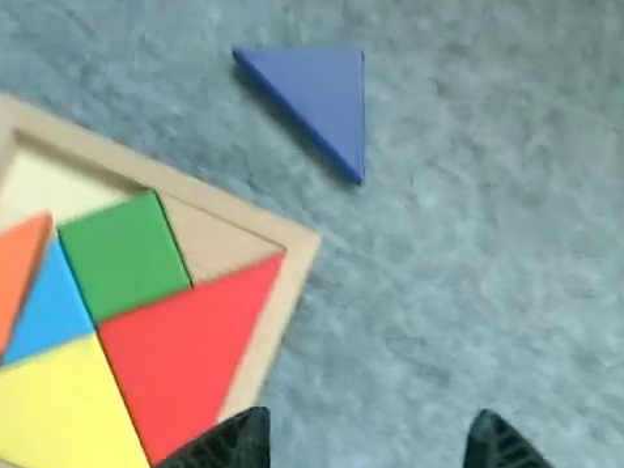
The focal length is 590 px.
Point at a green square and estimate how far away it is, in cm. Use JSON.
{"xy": [123, 254], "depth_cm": 19.9}
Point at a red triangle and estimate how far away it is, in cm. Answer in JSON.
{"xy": [194, 344], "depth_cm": 20.0}
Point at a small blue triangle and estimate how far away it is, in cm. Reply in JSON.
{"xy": [50, 306], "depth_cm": 19.6}
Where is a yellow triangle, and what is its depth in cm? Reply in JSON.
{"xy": [32, 411], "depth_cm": 19.4}
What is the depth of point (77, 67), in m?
0.211
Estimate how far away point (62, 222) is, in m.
0.205
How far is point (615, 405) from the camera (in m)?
0.222
